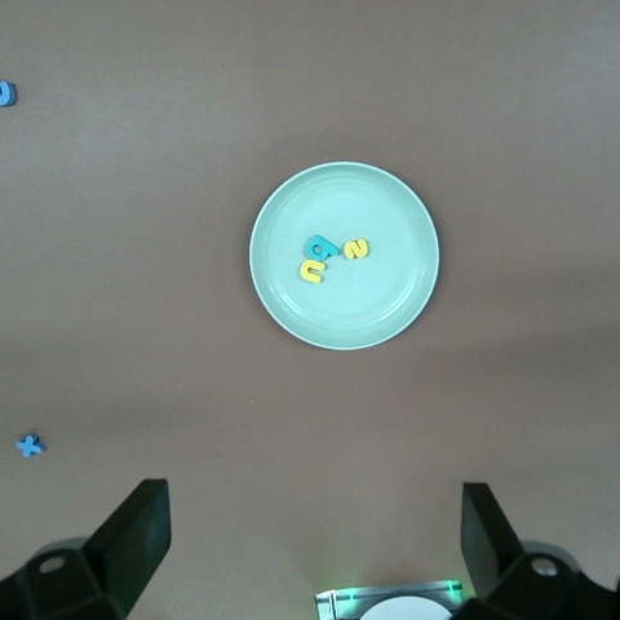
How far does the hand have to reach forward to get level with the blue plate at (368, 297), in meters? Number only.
0.397
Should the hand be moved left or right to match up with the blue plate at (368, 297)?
right
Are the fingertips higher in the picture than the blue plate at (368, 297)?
no
